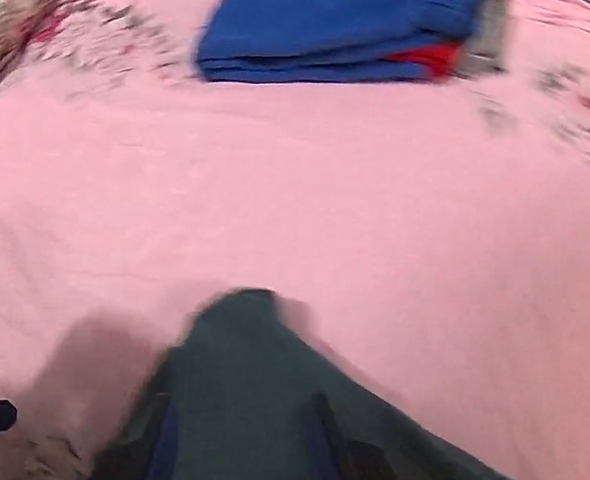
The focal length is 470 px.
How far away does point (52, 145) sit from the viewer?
37.7 centimetres

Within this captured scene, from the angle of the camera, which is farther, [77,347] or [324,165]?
[324,165]

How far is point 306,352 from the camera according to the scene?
8.27 inches

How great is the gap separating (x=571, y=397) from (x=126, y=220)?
0.954 ft

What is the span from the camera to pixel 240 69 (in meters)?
0.380

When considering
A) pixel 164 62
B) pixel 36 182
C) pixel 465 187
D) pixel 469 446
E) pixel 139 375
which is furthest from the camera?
pixel 164 62

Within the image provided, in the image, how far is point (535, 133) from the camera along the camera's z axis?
312 millimetres

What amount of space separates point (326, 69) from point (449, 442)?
290 mm

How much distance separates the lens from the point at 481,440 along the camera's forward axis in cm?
19.2

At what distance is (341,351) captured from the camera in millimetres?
231

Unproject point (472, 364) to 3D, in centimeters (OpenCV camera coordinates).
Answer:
(9.0, 6.0, 21.7)

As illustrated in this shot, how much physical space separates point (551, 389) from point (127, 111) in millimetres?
381

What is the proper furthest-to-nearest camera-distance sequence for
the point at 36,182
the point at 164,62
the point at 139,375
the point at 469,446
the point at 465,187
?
the point at 164,62, the point at 36,182, the point at 465,187, the point at 139,375, the point at 469,446

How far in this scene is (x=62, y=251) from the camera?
29.5cm

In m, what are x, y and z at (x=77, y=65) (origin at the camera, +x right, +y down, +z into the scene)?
(-0.236, -0.203, 0.459)

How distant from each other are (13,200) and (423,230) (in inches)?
12.54

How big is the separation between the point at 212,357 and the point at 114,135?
0.240 m

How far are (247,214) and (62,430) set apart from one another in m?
0.170

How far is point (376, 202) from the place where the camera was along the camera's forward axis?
28.8 cm

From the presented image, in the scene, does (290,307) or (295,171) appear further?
(295,171)

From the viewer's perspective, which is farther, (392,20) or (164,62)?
(164,62)

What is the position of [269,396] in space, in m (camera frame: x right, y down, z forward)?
(-0.011, 0.068, 0.198)

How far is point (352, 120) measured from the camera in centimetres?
33.7
